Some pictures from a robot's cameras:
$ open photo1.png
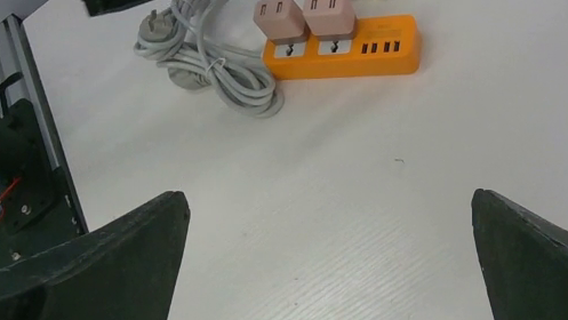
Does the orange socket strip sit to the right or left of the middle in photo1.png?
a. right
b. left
a
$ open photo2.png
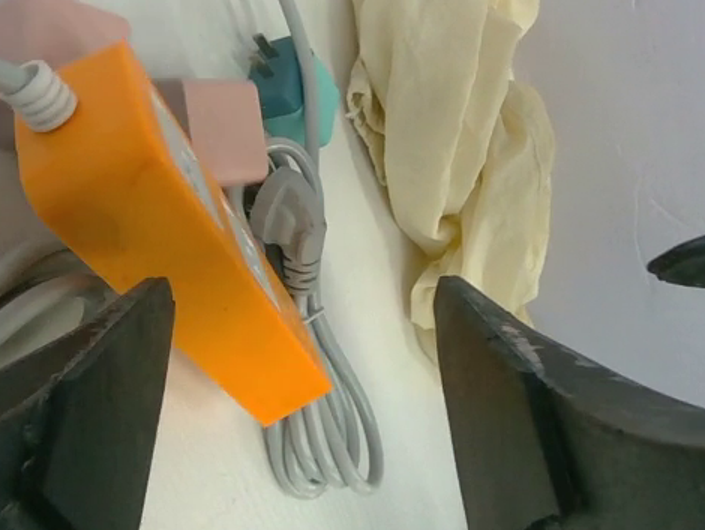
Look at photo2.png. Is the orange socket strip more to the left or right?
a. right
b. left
b
